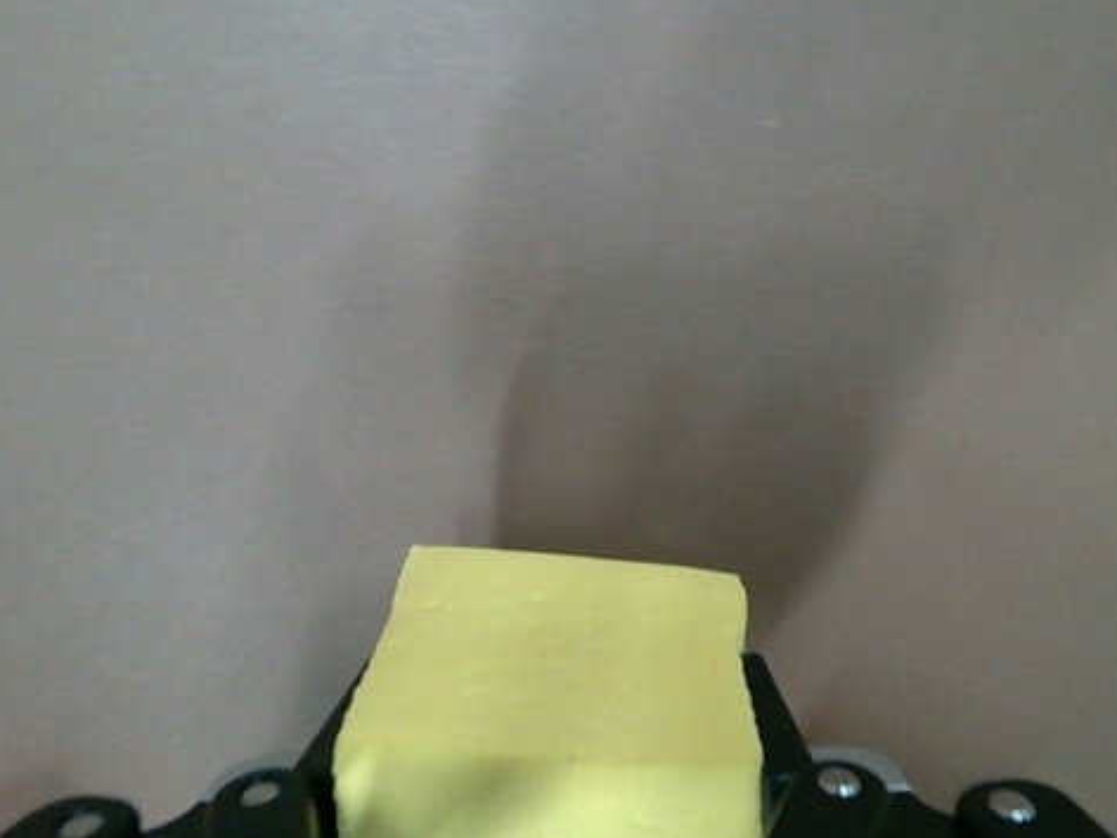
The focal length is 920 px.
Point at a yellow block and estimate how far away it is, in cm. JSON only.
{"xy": [545, 756], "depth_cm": 11.0}
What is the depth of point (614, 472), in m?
0.208
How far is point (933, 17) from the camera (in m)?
0.193
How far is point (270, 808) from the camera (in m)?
0.110
